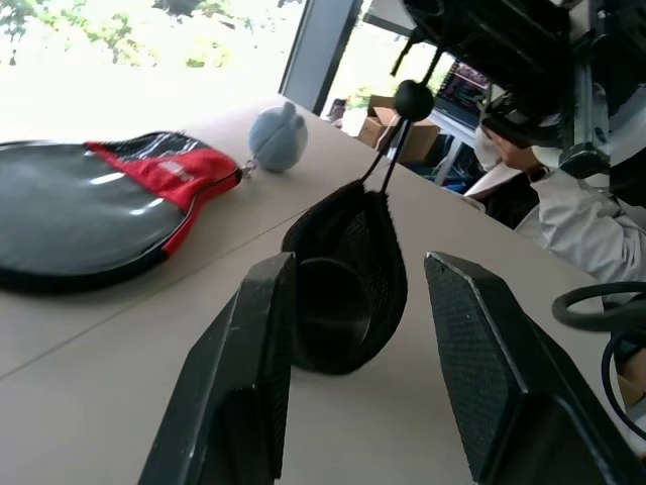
Measure the width of the grey ball from the image. Report lengths in cm. No need to be exact. Just the number.

8

In terms of depth, which comes first from the camera: the person or the grey ball?

grey ball

